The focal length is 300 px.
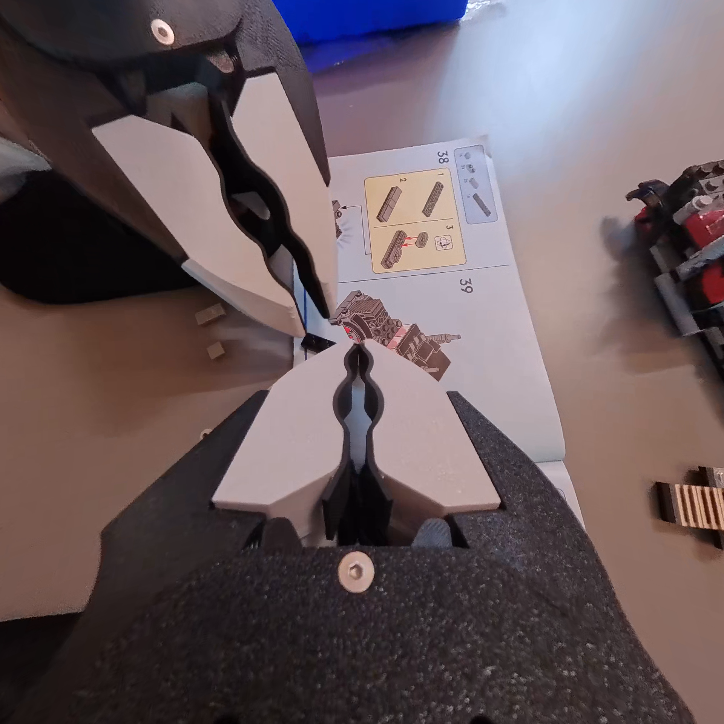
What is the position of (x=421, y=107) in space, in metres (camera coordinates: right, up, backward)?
(0.040, 0.172, -0.205)

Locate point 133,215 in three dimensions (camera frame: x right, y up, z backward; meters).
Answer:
(-0.072, 0.046, -0.095)

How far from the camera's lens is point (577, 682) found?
4.0cm

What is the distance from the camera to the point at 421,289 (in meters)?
0.17

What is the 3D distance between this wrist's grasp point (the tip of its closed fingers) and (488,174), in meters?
0.14

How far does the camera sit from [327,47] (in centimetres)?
22.6

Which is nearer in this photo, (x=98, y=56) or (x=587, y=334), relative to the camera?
(x=98, y=56)

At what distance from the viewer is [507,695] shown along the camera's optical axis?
1.52 inches

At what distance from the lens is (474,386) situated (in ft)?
0.50

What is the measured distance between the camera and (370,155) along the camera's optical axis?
0.20m

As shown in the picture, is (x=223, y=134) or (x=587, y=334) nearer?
(x=223, y=134)

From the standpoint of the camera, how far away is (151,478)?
15.4cm

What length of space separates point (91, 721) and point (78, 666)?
0.01m

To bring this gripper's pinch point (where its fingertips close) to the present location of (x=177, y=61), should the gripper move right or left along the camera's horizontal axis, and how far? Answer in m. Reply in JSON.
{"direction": "left", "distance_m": 0.057}

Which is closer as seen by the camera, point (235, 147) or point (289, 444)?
point (289, 444)

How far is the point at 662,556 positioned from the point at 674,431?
0.05 metres

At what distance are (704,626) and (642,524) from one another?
3.9 cm

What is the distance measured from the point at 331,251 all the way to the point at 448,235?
0.268 feet

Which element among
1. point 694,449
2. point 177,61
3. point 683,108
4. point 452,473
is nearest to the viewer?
point 452,473

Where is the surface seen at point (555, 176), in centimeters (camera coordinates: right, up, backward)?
(11.6, 11.1, -18.2)

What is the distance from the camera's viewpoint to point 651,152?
0.594 ft

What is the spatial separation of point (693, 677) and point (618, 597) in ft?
0.11

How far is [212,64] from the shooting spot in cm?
10.1

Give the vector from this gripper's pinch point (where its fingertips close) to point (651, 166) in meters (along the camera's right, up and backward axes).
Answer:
(0.172, 0.107, -0.034)

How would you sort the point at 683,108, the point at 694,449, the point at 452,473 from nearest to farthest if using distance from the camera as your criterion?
the point at 452,473 < the point at 694,449 < the point at 683,108

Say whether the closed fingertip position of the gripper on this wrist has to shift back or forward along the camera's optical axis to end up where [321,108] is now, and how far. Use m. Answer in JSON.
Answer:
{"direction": "forward", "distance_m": 0.067}

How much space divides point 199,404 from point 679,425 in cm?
23.5
